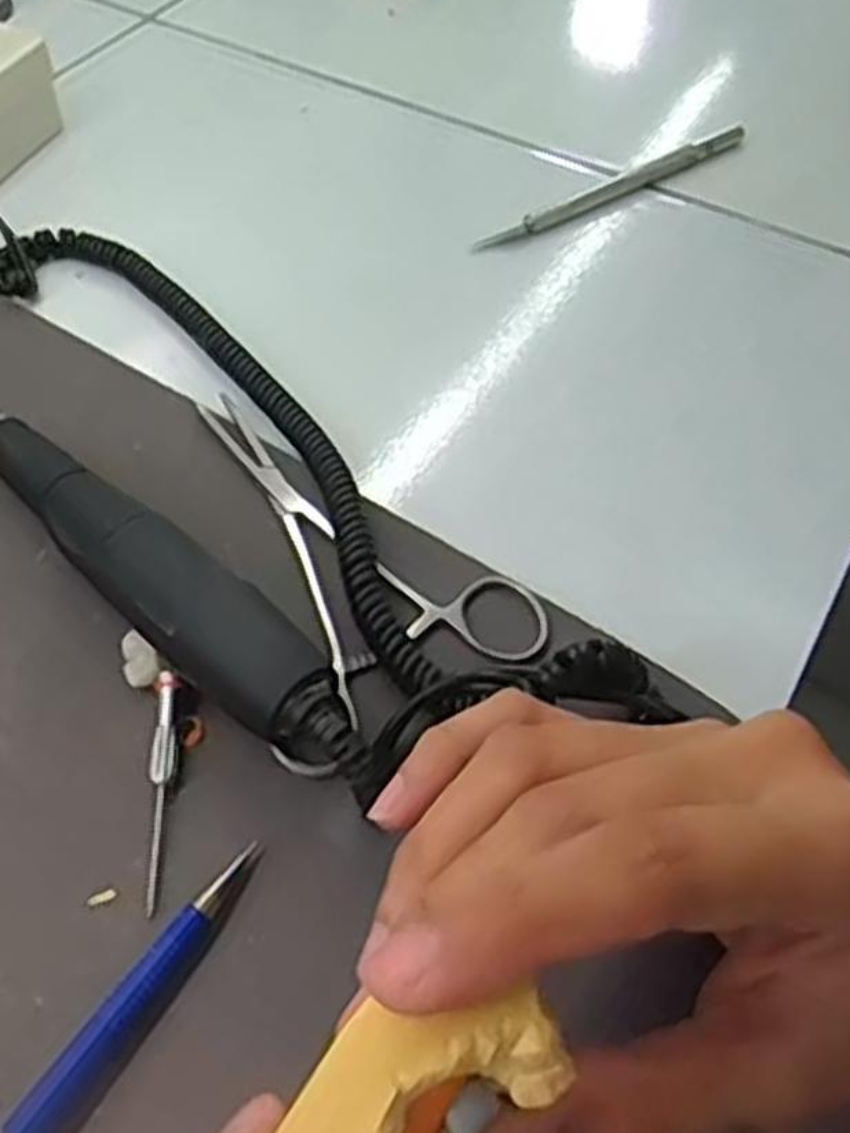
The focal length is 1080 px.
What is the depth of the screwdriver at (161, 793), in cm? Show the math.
Opposite edges: (168, 668), (155, 915)
Physical size across the line of sight: about 6.1 cm
Size in the image = sqrt((168 - 155)^2 + (915 - 668)^2) = 247 px
Distance from the camera = focal length * physical size / size in the image = 1080 * 6.1 / 247 = 26.7 cm
